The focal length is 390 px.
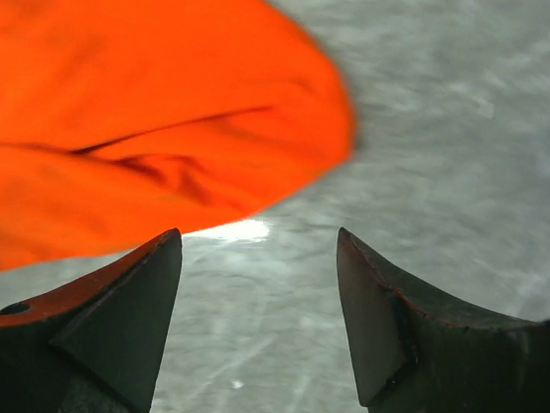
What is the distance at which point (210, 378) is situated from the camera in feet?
1.020

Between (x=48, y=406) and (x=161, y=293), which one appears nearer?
(x=48, y=406)

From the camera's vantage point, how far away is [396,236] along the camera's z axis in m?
0.259

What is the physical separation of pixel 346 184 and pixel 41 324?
8.45 inches

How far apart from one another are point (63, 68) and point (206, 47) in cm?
9.0

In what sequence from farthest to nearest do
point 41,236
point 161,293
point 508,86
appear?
point 41,236, point 508,86, point 161,293

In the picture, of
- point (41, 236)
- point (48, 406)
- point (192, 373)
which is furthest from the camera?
point (192, 373)

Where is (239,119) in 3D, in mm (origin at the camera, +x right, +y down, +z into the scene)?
(-22, -53, 237)

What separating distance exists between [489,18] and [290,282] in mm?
207

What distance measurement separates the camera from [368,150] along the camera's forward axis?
25.0cm

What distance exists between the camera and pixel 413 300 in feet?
0.273

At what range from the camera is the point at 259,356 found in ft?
0.979

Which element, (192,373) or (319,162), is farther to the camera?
(192,373)

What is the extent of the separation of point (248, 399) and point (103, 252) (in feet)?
0.521

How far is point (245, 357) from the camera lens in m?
0.301

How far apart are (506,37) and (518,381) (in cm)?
23.8

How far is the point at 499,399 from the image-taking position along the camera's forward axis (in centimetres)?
4.9

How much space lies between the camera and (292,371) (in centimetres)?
29.6

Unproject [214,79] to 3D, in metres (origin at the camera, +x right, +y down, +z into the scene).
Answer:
(-0.036, -0.077, 0.234)

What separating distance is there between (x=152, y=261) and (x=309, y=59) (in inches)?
6.42

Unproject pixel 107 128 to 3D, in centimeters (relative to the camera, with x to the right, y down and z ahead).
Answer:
(-10.1, -4.7, 23.3)

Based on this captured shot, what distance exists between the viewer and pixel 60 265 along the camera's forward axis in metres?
0.313

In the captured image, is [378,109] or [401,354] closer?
[401,354]
